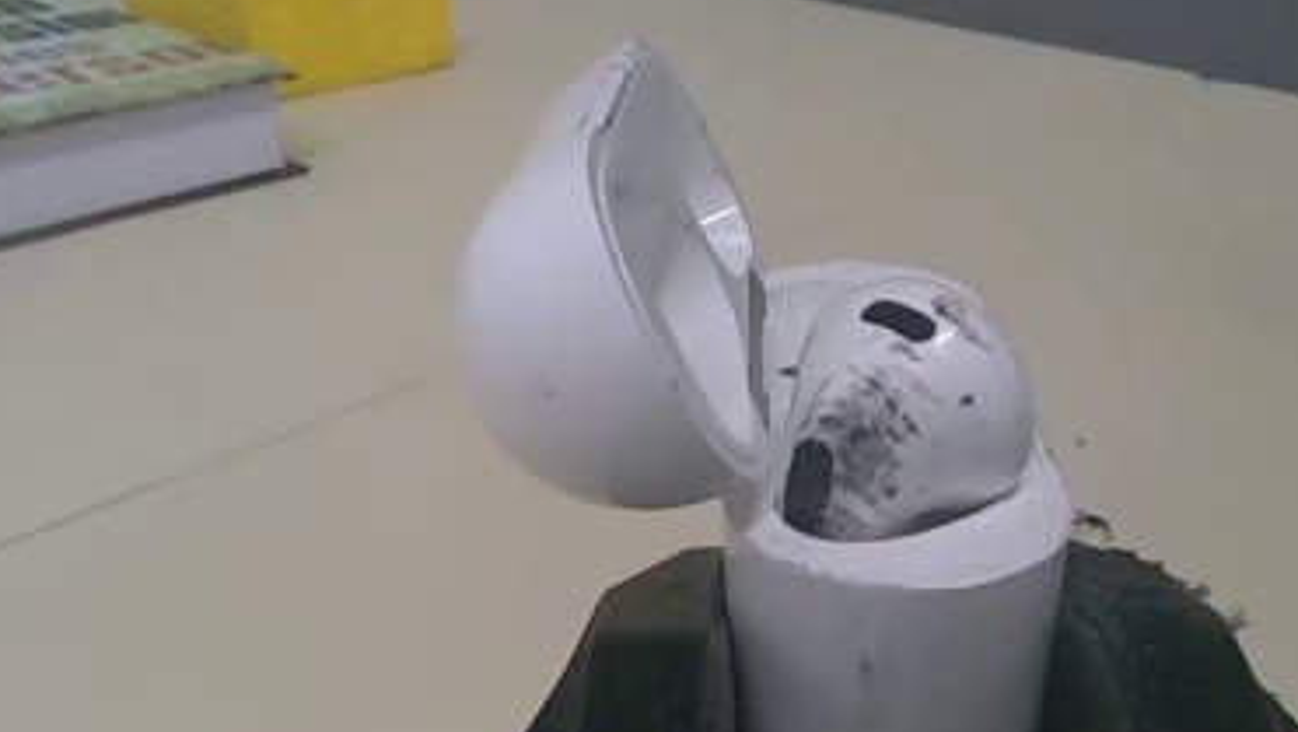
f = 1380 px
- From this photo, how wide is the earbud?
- Roughly 0.013 m
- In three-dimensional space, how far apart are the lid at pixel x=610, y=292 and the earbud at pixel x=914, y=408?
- Roughly 0.018 m
